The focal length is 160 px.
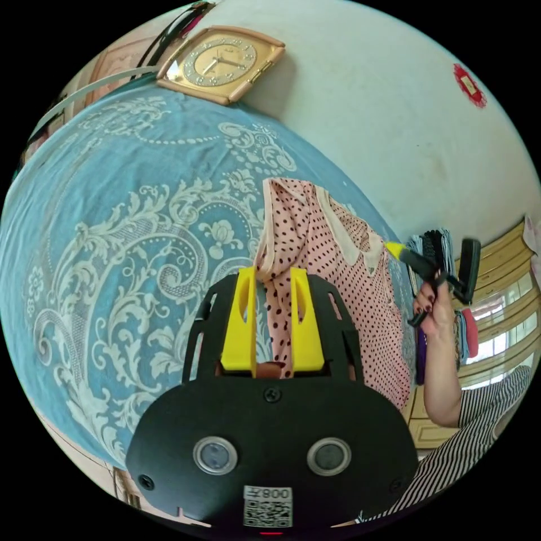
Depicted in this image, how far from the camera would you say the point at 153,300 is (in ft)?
0.398

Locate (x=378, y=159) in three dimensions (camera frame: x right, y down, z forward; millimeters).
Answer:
(470, -511, 489)

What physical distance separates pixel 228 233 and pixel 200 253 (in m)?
0.046

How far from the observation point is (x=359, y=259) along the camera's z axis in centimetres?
35.5

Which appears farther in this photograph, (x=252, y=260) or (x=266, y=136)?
(x=266, y=136)

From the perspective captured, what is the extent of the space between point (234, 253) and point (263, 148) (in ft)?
0.995

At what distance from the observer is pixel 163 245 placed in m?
0.142

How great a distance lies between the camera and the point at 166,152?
0.560 ft

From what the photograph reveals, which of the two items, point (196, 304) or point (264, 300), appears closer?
point (196, 304)

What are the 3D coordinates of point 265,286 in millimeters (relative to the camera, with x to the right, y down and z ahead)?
(-9, 13, 202)

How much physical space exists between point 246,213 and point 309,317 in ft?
0.603

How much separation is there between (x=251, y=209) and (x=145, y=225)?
14.6cm

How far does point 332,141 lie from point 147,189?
2.235ft

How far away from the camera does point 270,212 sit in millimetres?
225

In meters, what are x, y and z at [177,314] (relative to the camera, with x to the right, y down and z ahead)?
(-0.088, 0.036, 0.131)

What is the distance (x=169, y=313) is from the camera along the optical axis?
127 mm

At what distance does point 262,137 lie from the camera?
0.326 metres

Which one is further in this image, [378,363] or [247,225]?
[378,363]

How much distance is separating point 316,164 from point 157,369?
23.87 inches

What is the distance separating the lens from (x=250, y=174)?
0.821 ft

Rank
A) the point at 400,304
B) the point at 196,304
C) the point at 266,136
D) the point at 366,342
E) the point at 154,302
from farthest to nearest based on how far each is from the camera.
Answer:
the point at 400,304
the point at 266,136
the point at 366,342
the point at 196,304
the point at 154,302

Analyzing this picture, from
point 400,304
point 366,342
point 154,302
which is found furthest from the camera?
point 400,304

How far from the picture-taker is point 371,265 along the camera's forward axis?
1.279ft
